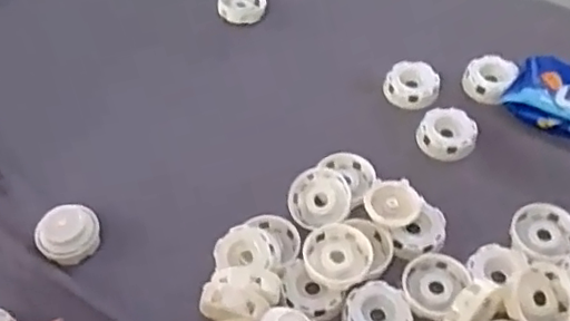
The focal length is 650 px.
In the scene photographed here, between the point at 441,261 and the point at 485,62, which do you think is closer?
the point at 441,261

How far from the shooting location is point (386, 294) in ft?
1.905

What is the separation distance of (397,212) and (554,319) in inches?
6.41

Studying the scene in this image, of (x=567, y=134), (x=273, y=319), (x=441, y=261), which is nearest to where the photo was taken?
(x=273, y=319)

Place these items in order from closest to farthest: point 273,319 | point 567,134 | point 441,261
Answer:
point 273,319 → point 441,261 → point 567,134

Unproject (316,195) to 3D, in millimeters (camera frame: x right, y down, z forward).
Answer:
(31, 35, 642)

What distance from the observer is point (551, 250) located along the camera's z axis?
61.2cm

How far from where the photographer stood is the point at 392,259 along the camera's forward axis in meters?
0.613

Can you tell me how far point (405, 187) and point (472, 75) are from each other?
18.6 centimetres

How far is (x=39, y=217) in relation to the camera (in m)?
0.629

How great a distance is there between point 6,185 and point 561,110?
58.3 cm

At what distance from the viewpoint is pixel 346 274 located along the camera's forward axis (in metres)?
0.575

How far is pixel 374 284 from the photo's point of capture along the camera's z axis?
584 mm

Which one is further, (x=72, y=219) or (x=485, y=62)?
(x=485, y=62)

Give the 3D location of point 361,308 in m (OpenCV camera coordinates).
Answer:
(0.067, 0.132, 0.574)

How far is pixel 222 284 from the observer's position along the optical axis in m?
0.542

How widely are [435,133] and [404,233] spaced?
0.423 feet

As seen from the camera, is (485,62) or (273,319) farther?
(485,62)

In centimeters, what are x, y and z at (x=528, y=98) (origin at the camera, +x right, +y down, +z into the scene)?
(25.6, -6.4, 70.4)

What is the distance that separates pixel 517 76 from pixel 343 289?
1.080ft

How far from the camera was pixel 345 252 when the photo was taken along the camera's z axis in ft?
1.958

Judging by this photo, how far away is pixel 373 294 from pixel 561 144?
281mm

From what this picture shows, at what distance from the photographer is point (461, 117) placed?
707 mm
